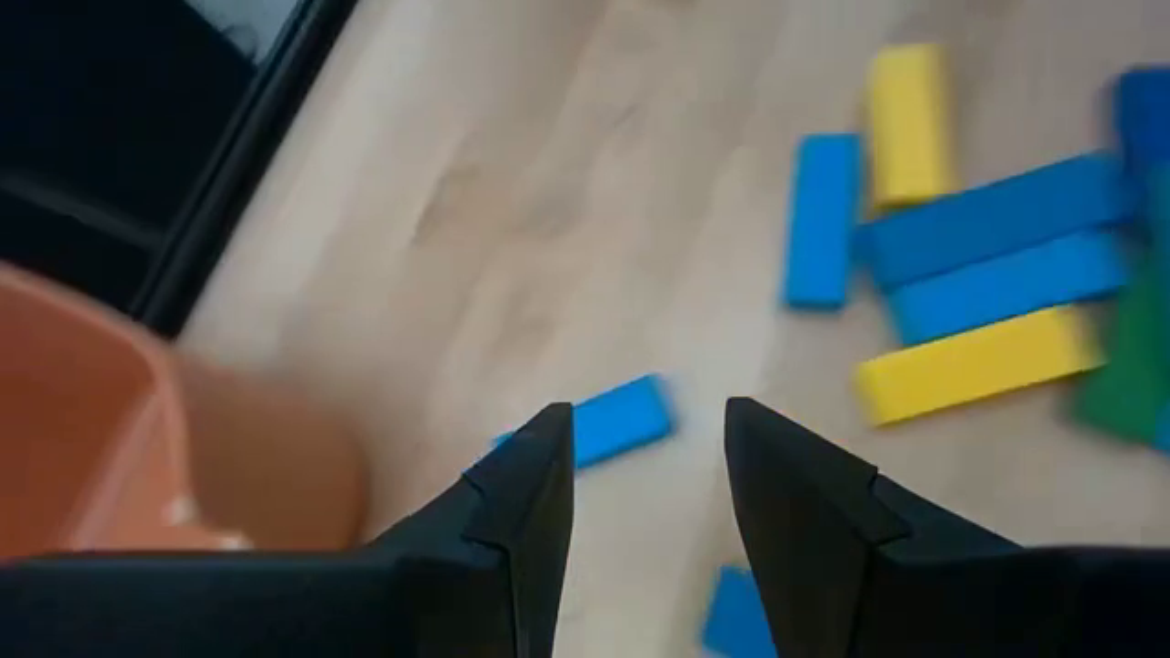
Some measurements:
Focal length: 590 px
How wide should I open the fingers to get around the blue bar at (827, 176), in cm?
2.5 cm
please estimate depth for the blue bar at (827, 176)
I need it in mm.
248 mm
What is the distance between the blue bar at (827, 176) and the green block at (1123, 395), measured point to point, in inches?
5.1 in
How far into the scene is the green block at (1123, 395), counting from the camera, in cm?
20.3 cm
